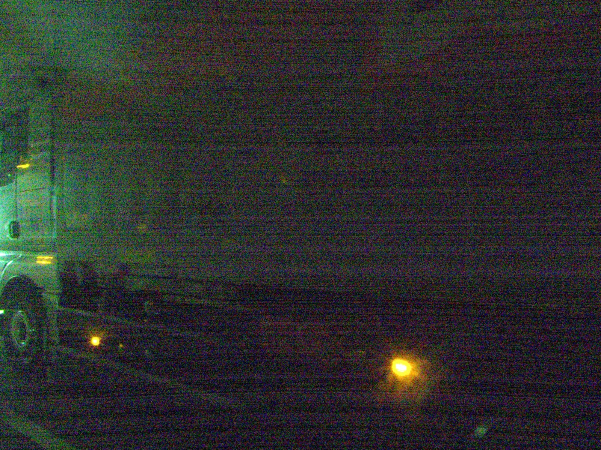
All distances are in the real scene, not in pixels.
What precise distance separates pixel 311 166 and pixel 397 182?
0.48 metres

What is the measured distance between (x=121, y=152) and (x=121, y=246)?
2.33 feet

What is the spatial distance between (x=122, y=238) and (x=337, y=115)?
2.04 metres

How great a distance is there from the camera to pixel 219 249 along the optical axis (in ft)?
7.75

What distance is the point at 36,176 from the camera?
12.8 ft

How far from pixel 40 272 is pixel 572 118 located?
448cm

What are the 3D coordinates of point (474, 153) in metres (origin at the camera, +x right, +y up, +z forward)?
(0.71, 0.28, 1.46)

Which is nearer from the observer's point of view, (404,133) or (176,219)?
(404,133)

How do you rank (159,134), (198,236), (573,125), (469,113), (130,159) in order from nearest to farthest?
(573,125), (469,113), (198,236), (159,134), (130,159)

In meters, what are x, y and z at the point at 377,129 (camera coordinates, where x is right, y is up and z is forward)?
(0.40, 0.48, 1.91)

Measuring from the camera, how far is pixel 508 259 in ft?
4.48

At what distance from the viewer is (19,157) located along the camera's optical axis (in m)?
4.14

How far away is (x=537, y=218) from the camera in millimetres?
1343

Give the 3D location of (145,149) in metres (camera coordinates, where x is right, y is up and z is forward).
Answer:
(-1.13, 0.53, 2.78)

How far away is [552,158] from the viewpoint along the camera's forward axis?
52.0 inches

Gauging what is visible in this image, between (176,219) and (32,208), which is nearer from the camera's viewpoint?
(176,219)

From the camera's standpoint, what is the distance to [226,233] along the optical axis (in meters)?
2.30

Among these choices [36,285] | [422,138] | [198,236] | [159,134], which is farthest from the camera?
[36,285]

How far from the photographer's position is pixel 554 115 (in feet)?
4.42

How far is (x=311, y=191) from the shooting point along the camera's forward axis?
1.92m

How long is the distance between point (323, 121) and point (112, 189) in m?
1.97

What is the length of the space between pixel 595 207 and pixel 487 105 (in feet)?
1.76
